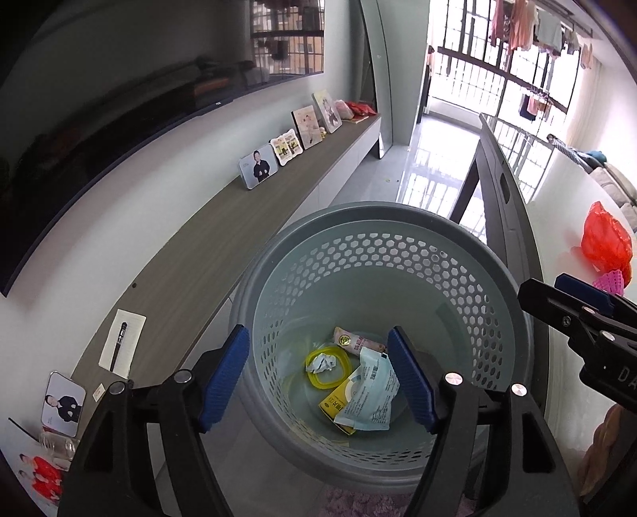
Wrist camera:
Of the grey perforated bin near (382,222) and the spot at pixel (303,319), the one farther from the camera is the spot at pixel (303,319).
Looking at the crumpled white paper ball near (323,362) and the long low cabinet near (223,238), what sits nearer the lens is the crumpled white paper ball.
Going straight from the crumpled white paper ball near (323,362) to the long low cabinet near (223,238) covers forty-eight centimetres.
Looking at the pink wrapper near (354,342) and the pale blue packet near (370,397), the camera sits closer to the pale blue packet.
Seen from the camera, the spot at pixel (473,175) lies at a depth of eighty-one centimetres.
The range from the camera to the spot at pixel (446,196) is one hundred fifty-three centimetres.
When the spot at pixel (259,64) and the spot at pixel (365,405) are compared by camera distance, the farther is the spot at pixel (259,64).
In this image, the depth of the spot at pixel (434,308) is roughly thirty centimetres.
